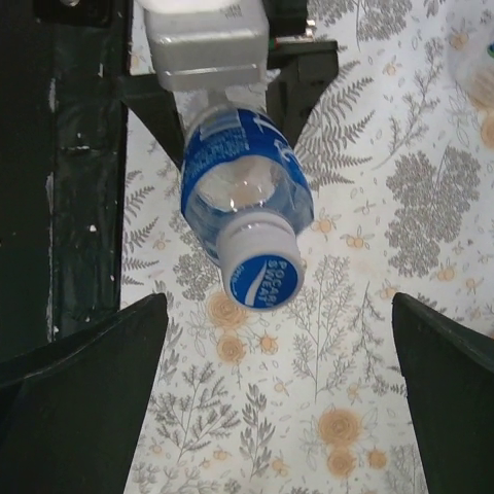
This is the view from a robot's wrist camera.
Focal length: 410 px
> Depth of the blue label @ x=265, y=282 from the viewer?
14.4 cm
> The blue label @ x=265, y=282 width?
2.3 cm
